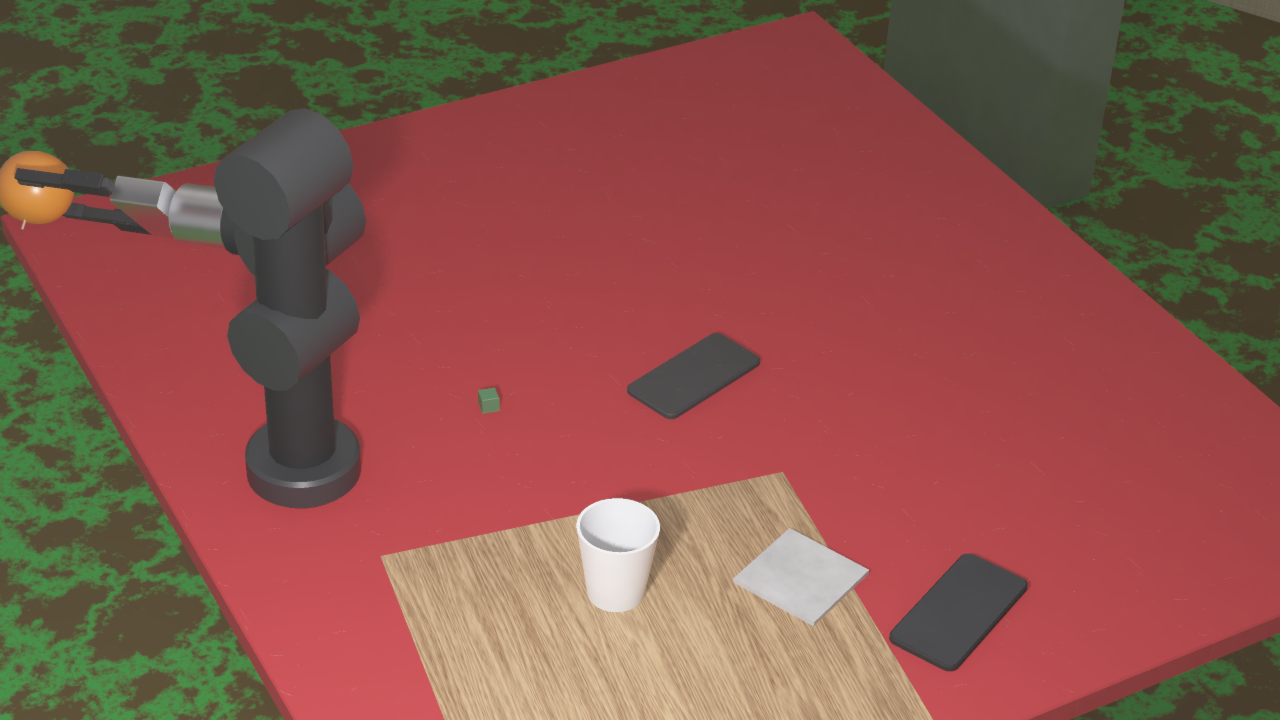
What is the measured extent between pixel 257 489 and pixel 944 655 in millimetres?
706

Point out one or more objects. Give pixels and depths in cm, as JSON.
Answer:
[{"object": "tile", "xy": [801, 576], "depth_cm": 232.5}, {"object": "phone", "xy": [693, 376], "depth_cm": 256.6}]

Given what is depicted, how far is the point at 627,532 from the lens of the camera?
2299 millimetres

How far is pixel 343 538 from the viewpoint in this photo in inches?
92.71

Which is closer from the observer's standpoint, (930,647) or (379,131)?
(930,647)

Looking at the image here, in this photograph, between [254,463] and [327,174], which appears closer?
[327,174]

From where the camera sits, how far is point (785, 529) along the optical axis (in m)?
2.387

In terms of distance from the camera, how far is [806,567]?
91.94 inches

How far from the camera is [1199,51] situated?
4.410 m

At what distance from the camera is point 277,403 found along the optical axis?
2.337 m

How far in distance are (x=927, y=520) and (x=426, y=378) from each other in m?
0.563

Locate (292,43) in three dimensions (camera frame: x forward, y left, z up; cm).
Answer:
(431.9, 63.4, 57.7)

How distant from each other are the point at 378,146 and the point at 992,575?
100.8 centimetres

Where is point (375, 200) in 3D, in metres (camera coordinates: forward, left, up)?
(2.825, 0.315, 0.190)

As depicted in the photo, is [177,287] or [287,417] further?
[177,287]

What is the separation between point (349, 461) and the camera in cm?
239.4

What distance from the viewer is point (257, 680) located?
3.057 metres

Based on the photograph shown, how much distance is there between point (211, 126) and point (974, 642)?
7.284ft
